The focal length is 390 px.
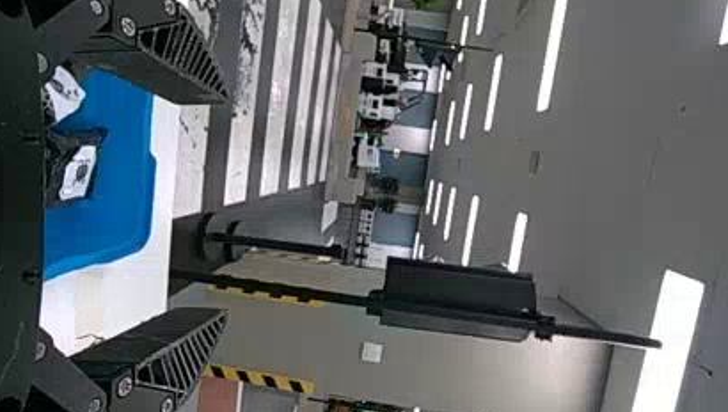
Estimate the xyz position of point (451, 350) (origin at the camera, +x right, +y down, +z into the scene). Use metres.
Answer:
(0.584, 0.963, 2.542)

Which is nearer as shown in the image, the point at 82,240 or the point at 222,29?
the point at 82,240

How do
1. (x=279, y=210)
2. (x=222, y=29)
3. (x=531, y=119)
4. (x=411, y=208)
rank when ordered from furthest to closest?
(x=411, y=208)
(x=531, y=119)
(x=279, y=210)
(x=222, y=29)

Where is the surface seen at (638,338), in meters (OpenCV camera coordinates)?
(1.266, 0.612, 1.748)

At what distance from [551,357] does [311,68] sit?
12.744 feet

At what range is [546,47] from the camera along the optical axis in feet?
15.485

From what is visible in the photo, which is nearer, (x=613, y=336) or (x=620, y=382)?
(x=613, y=336)

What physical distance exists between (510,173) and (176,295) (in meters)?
4.416

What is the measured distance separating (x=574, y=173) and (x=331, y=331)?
254.9cm

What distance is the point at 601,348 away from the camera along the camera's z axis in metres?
2.470

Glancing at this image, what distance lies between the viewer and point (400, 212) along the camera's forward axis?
12.131 metres

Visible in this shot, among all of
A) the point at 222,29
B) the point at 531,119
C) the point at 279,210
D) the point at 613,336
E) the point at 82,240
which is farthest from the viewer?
the point at 531,119

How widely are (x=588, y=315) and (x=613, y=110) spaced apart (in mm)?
1582

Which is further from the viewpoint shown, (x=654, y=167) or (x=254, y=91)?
(x=254, y=91)

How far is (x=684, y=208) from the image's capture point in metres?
2.052

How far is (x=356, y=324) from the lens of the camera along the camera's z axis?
256.7 centimetres

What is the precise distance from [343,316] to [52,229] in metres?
2.262

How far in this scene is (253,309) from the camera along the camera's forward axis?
260.4cm

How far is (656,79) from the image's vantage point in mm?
2499

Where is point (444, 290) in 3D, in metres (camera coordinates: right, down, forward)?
(0.381, 0.398, 1.809)

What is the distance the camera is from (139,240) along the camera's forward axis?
484 mm

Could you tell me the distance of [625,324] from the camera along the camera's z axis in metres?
2.375

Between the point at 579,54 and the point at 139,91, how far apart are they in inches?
167.42
